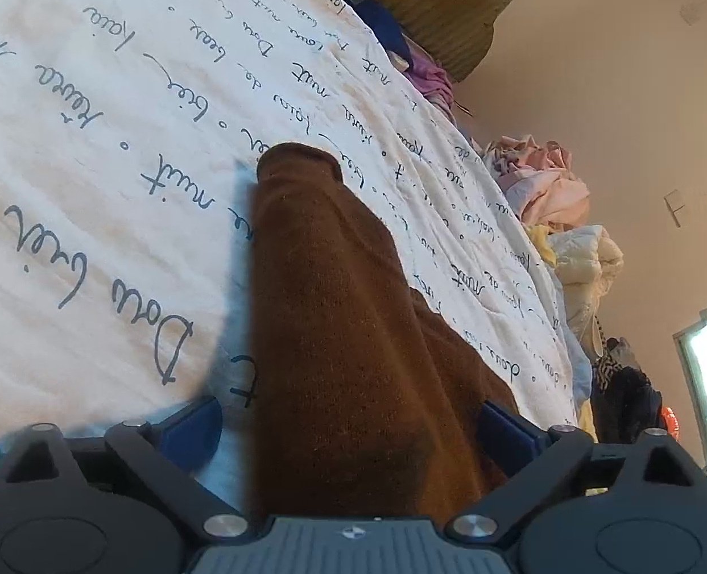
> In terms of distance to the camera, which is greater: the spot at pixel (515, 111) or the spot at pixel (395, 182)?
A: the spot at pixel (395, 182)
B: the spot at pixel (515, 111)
B
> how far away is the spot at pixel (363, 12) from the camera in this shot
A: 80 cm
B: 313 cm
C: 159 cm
A
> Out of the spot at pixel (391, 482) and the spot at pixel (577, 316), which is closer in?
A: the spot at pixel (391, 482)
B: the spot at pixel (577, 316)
A
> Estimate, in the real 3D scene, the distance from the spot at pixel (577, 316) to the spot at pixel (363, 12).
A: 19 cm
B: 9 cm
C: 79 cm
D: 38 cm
C
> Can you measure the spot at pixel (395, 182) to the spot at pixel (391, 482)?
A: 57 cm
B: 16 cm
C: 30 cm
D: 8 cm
C
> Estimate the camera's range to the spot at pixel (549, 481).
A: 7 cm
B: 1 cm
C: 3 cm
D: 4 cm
A
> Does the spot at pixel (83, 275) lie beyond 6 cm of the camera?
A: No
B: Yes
B
